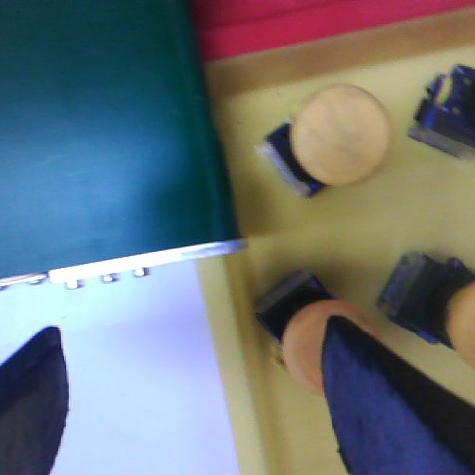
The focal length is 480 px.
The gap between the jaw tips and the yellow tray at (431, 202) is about 20.5 centimetres.
